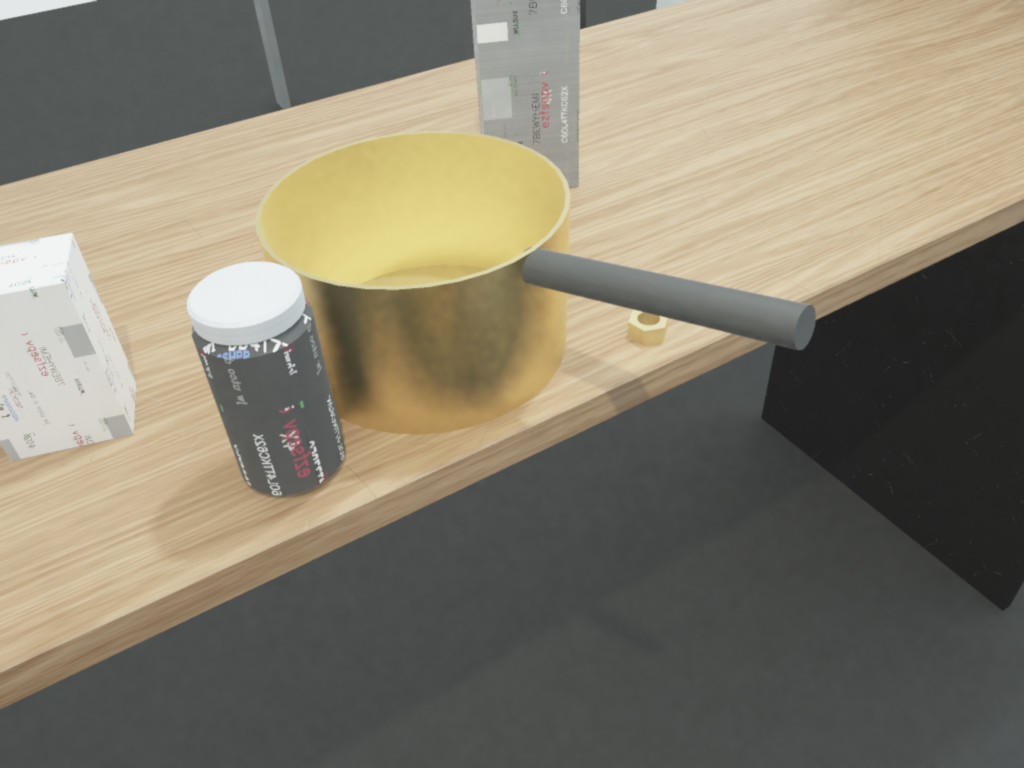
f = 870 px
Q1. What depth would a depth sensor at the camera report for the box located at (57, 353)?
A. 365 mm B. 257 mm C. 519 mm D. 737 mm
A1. C.

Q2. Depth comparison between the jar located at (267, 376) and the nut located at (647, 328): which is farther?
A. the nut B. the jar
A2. A.

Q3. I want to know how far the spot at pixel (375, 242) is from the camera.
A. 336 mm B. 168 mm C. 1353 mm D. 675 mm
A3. D.

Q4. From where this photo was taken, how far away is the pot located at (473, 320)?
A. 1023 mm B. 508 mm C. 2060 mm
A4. B.

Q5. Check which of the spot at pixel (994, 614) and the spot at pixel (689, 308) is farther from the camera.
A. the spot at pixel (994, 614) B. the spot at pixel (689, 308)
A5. A.

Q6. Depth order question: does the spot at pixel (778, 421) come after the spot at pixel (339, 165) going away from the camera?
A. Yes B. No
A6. A.

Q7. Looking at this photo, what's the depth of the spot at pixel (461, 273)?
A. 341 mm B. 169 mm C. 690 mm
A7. C.

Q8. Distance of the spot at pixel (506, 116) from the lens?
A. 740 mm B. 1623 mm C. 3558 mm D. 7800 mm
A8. A.

